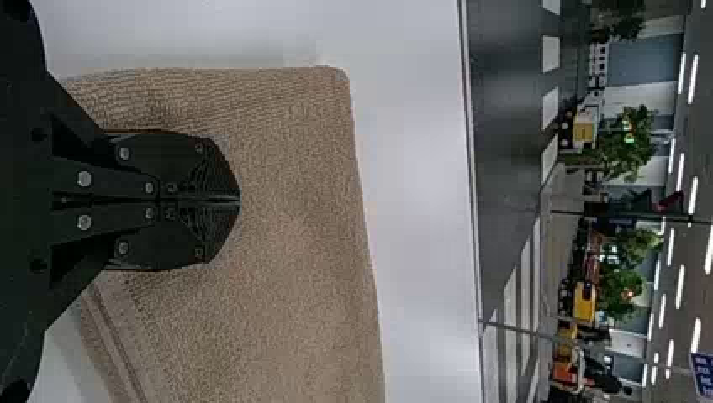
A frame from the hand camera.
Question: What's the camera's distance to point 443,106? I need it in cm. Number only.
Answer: 43

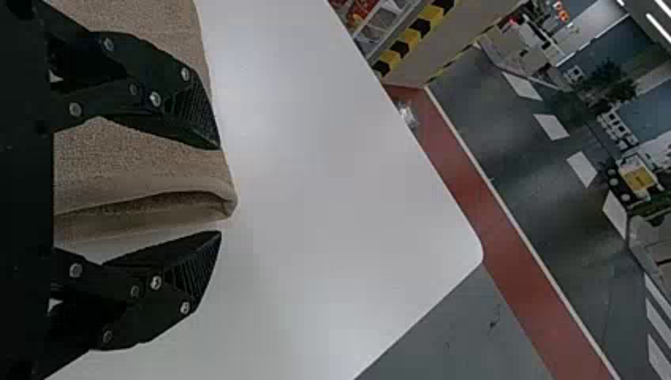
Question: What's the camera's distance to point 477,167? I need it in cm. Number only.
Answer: 313

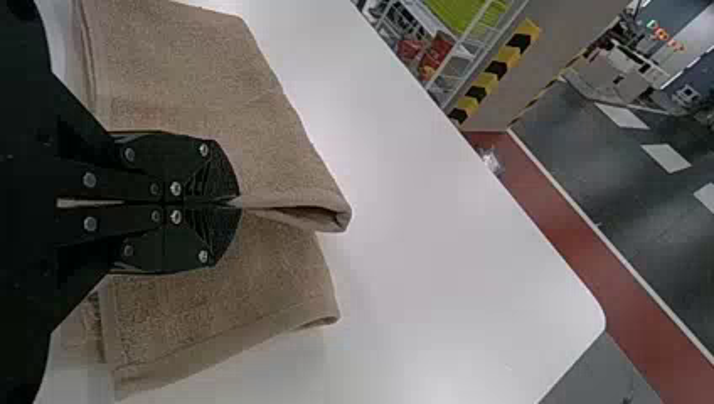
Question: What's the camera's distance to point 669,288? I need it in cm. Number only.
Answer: 285

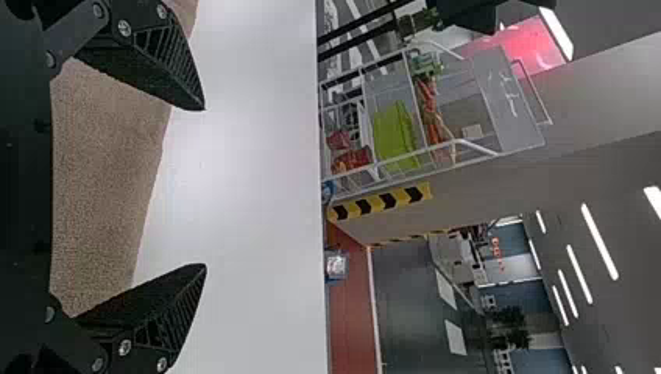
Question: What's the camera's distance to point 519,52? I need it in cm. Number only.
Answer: 287

